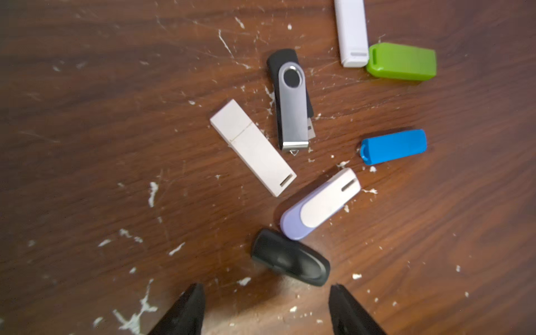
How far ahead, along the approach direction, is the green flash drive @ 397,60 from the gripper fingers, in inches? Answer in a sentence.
The along-axis distance from the fingertips to the green flash drive @ 397,60 works out to 4.0 in.
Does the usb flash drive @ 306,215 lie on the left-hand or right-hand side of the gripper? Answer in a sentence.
The side of the gripper that the usb flash drive @ 306,215 is on is the right.
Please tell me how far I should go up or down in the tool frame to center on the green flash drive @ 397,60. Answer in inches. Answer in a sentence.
The up/down move of the end effector in its own frame that lines it up with the green flash drive @ 397,60 is 3.9 in up.
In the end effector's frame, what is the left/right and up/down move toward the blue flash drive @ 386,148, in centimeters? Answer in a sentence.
In the tool frame, pointing the fingers straight at the blue flash drive @ 386,148 calls for a shift of 8.8 cm to the right and 4.3 cm up.
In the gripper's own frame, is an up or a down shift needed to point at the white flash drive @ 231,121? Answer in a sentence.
In the gripper frame, pointing straight at the white flash drive @ 231,121 requires the gripper to move up.
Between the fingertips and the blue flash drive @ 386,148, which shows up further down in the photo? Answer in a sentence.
In the photo, the fingertips appear further down.
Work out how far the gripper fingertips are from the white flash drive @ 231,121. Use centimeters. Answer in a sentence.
The gap between the jaw tips and the white flash drive @ 231,121 is about 8.5 cm.
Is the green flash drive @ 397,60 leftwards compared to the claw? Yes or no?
no
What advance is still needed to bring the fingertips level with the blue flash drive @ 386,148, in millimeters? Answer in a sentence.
In the pointing direction, the distance still to close between the jaws and the blue flash drive @ 386,148 is 71 mm.
